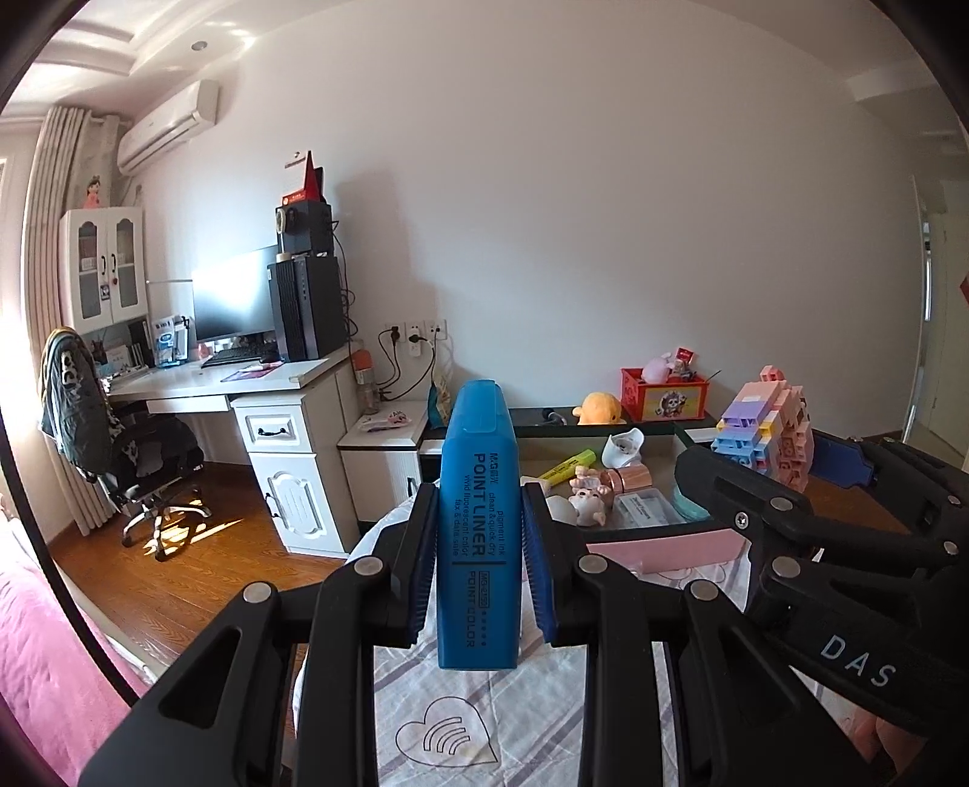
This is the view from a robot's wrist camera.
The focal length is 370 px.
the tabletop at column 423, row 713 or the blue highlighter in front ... the blue highlighter
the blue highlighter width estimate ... 24 mm
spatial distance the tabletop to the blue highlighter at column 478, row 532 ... 209 mm
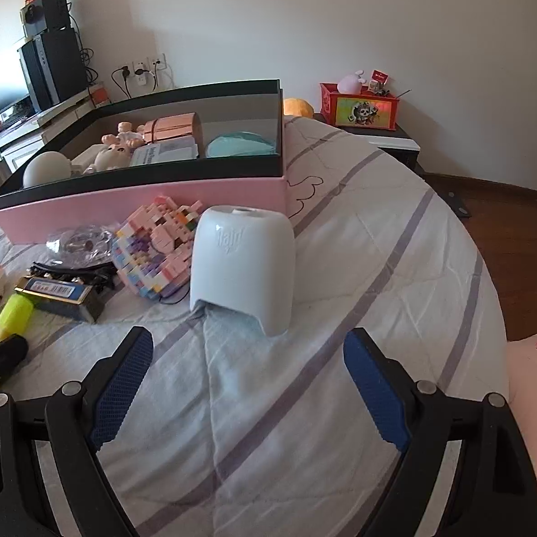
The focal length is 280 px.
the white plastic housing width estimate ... 48 mm
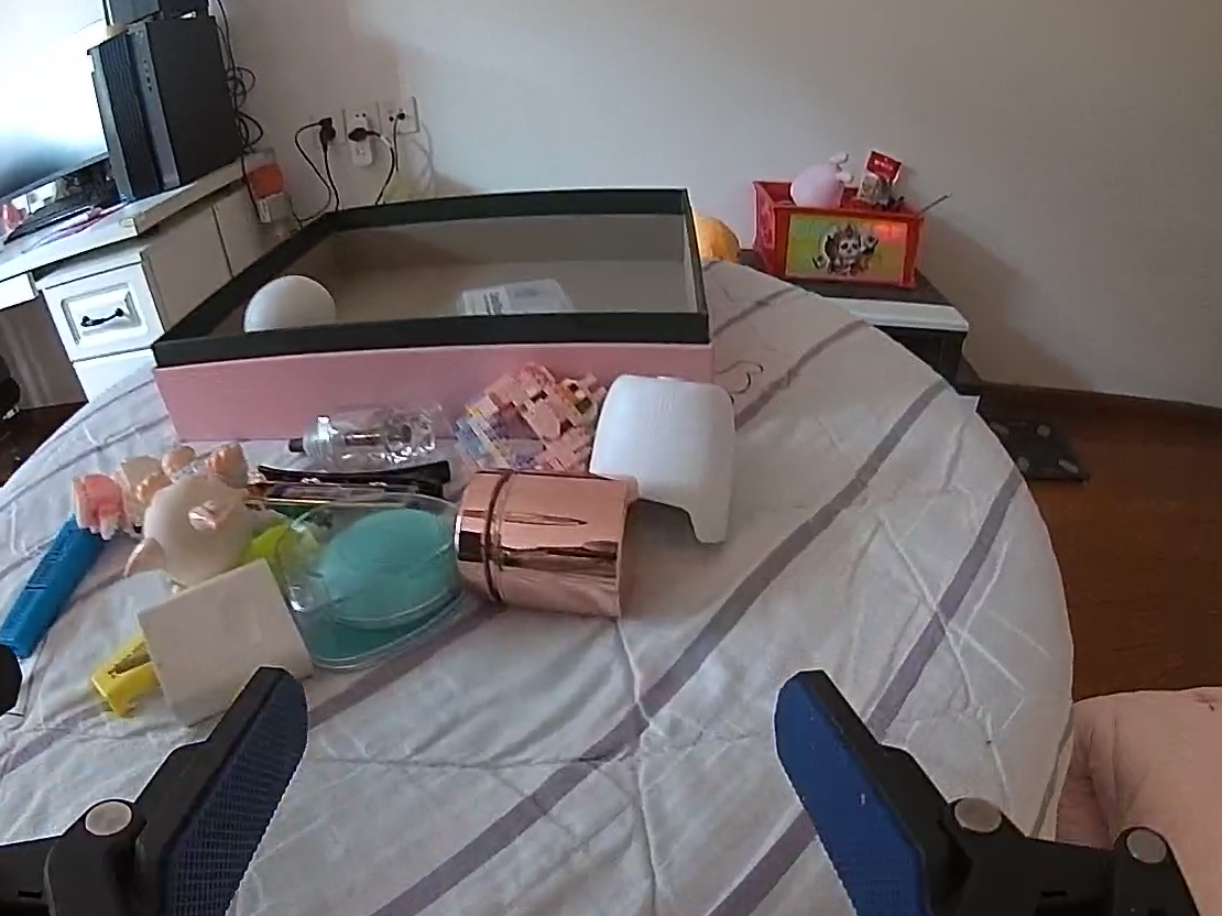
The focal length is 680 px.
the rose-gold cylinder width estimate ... 52 mm
